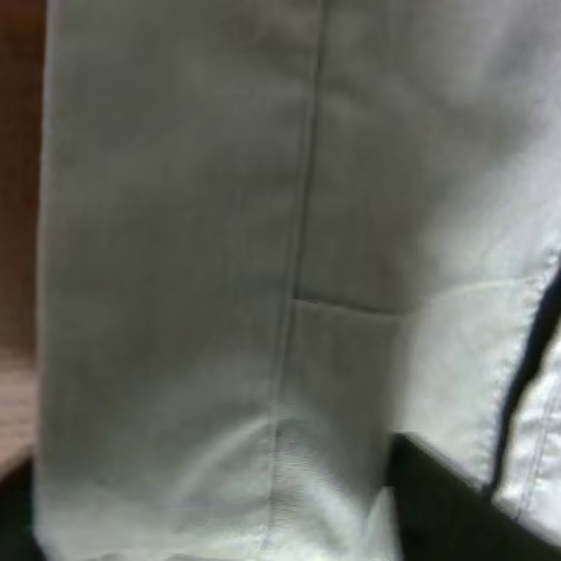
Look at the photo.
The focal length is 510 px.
the khaki-grey garment at [337, 164] offset from gripper (L/R) = 1.9 cm right
the khaki-grey garment at [337, 164] offset above or below gripper aim (wrist camera) = 5.3 cm up
depth to the khaki-grey garment at [337, 164] = 8.1 cm
